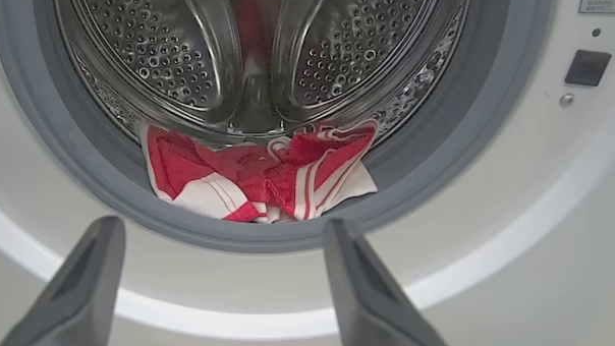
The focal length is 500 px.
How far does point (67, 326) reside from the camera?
0.231 ft

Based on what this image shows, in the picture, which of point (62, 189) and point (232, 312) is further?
point (232, 312)

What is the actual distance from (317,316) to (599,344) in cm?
60.7

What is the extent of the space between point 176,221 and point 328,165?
0.448ft

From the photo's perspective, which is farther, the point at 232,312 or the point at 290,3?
the point at 290,3

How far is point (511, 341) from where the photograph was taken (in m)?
0.431

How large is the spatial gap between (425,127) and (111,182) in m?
0.227

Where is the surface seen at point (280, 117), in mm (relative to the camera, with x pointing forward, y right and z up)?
(701, -40, 75)

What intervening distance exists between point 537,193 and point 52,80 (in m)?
0.339

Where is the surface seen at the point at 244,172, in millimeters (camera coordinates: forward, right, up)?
(401, -52, -1)

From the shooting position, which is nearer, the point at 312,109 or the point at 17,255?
the point at 17,255

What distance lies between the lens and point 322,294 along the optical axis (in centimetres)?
40.6

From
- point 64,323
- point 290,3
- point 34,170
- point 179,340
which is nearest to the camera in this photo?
point 64,323

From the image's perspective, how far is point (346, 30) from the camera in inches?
25.56

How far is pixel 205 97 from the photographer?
68.0 centimetres

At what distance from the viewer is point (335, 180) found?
397 mm

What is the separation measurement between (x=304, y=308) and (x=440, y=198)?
5.50 inches

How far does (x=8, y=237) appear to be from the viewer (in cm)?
32.9

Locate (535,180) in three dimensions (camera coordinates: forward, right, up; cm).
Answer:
(36.9, 15.7, -0.7)

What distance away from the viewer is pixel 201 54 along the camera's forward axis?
0.652 meters

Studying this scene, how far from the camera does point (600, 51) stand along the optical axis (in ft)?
1.071

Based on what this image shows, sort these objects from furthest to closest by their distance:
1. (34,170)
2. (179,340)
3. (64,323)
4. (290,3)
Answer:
(290,3)
(179,340)
(34,170)
(64,323)

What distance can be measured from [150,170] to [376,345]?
1.057 ft
